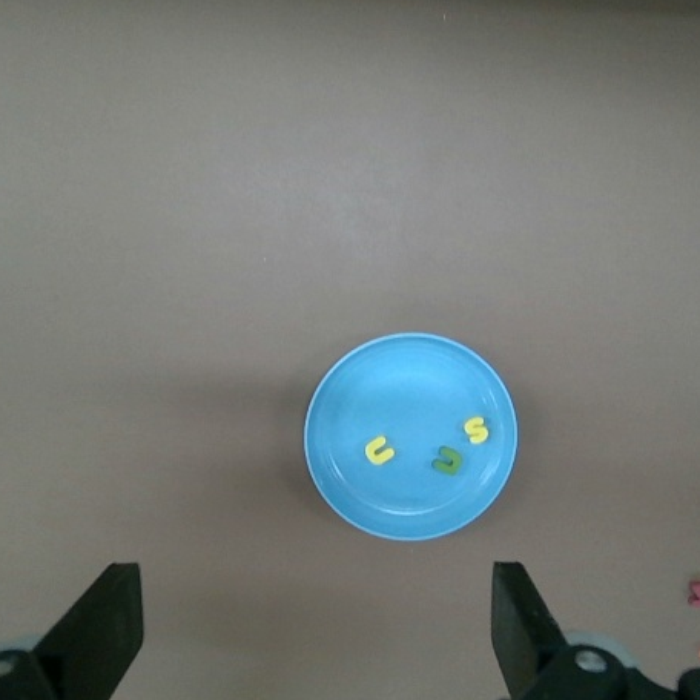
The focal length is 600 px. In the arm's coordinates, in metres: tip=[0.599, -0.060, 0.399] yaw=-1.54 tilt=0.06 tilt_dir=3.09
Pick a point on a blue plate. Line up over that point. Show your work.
Blue plate: pixel (410, 390)
Going straight down, the gripper lands at: (347, 359)
Error right in the image ≈ 0.059 m
Error up in the image ≈ -0.035 m
Image right, in the arm's axes = (cos(yaw), sin(yaw)) = (cos(-1.54), sin(-1.54)) = (0.031, -1.000)
Image up, in the arm's axes = (-sin(yaw), cos(yaw)) = (1.000, 0.031)
Move = error right * image right + error up * image up = 0.059 * (0.031, -1.000) + (-0.035) * (1.000, 0.031) = (-0.033, -0.060) m
New position = tip + move = (0.599, -0.060) + (-0.033, -0.060) = (0.566, -0.120) m
Distance to move = sqrt((-0.033)^2 + (-0.060)^2) = 0.068 m
Lined up before moving (within 0.02 m)? 0.068 >= 0.02, so no
